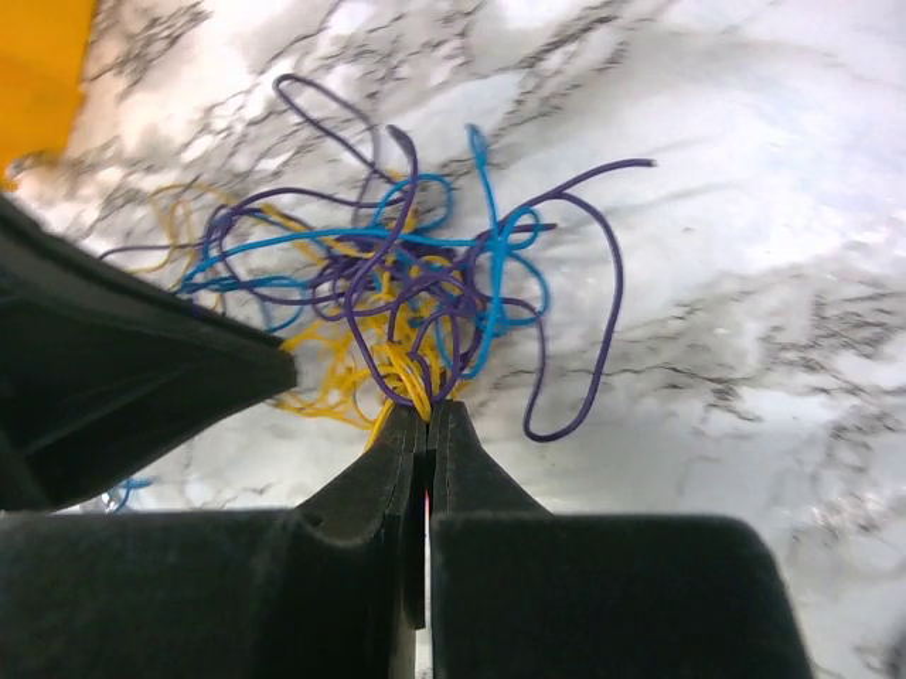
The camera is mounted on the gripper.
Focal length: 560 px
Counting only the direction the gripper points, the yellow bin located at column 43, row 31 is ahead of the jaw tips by 21.2 centimetres.
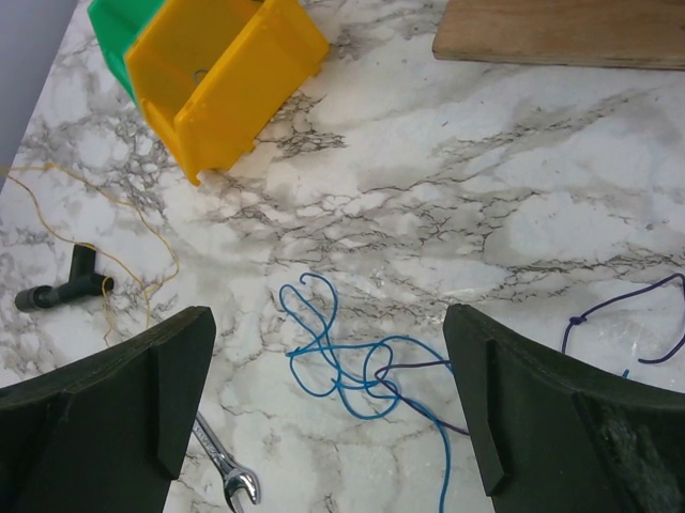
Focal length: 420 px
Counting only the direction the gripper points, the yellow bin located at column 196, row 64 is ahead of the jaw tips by 32.7 centimetres.
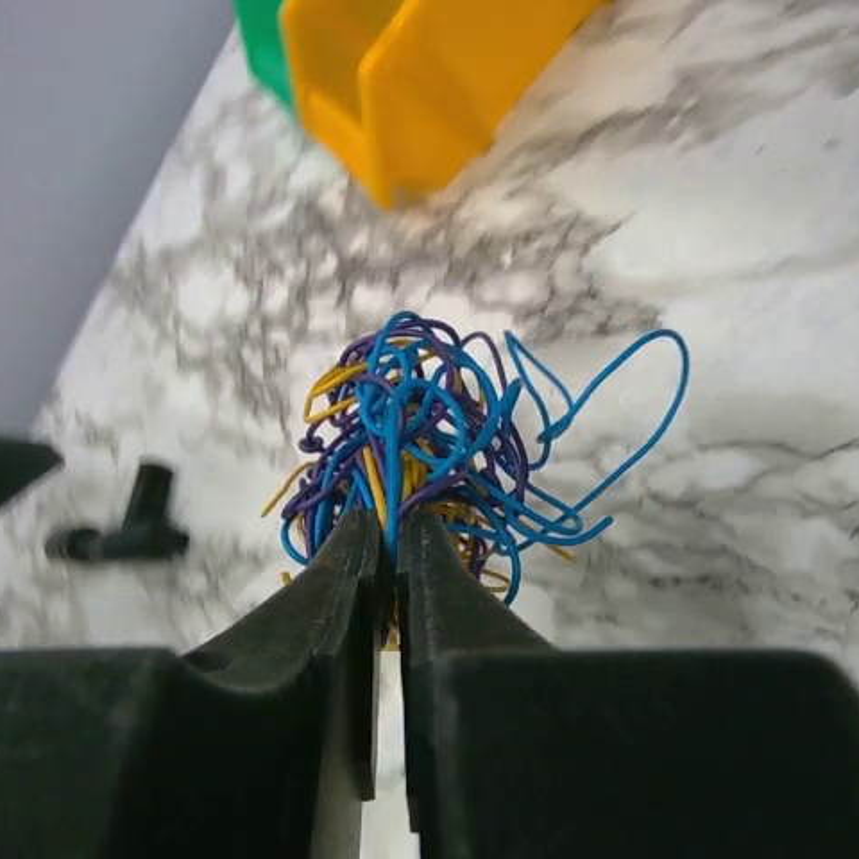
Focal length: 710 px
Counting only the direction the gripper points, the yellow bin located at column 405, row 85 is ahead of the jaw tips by 23.5 centimetres.
